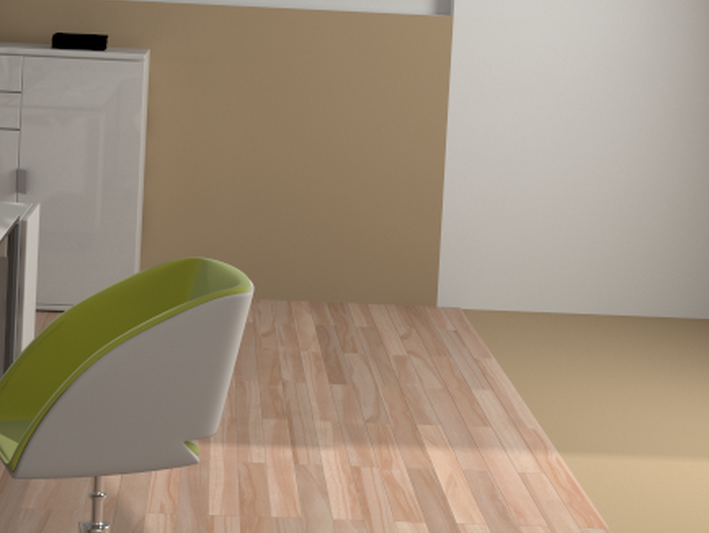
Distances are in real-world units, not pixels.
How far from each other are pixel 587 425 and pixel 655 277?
1.75m

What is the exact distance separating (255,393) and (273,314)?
1109mm

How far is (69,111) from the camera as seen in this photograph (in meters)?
5.88

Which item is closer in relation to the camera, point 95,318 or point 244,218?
point 95,318

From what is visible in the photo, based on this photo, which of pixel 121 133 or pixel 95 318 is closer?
pixel 95 318

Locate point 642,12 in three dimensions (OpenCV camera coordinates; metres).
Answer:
(1.29, -1.13, 6.39)

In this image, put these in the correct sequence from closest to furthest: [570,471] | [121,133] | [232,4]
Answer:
[570,471]
[121,133]
[232,4]

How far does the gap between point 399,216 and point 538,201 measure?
627 millimetres

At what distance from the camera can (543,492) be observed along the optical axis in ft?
14.6

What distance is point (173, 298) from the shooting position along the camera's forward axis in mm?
3477

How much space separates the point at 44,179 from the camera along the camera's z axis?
5934 mm

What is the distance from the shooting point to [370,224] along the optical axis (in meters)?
6.49

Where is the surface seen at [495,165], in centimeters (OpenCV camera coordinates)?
(63, -45, 648)

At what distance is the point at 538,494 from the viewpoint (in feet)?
14.5

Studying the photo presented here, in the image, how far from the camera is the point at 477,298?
660 cm

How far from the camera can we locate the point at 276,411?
5001 mm

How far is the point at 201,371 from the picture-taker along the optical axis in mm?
3186

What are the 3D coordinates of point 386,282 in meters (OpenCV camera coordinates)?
(0.14, 0.06, 6.55)

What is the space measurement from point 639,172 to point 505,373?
1.41 meters

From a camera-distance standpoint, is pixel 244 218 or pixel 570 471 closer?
pixel 570 471

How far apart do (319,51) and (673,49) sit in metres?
1.59

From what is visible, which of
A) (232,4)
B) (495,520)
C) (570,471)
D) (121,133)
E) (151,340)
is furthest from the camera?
(232,4)

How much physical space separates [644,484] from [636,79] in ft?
7.96
